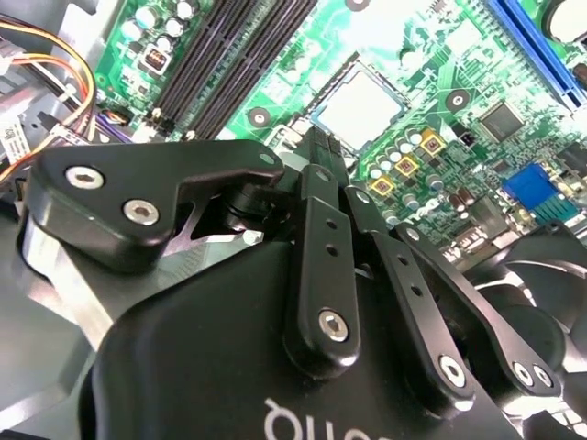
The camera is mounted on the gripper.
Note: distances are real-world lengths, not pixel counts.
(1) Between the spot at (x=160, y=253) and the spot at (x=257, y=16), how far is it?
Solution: approx 13.8 centimetres
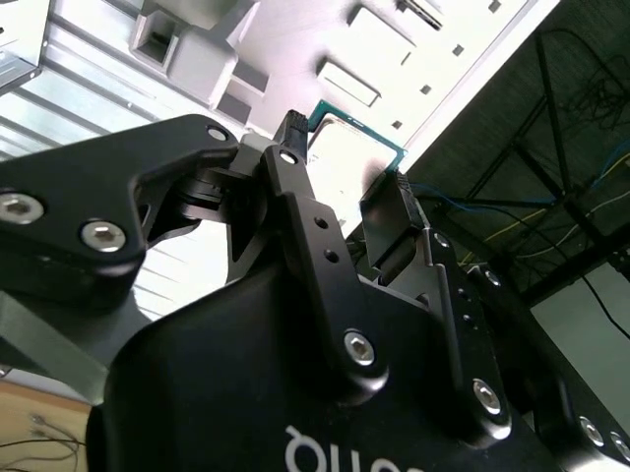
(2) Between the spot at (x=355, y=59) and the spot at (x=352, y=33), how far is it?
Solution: approx 2.0 centimetres
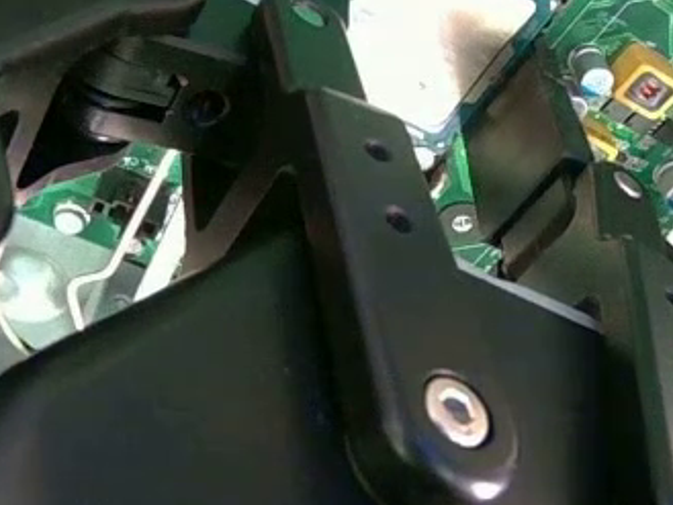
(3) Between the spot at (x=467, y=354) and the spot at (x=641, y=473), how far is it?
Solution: approx 2.1 centimetres
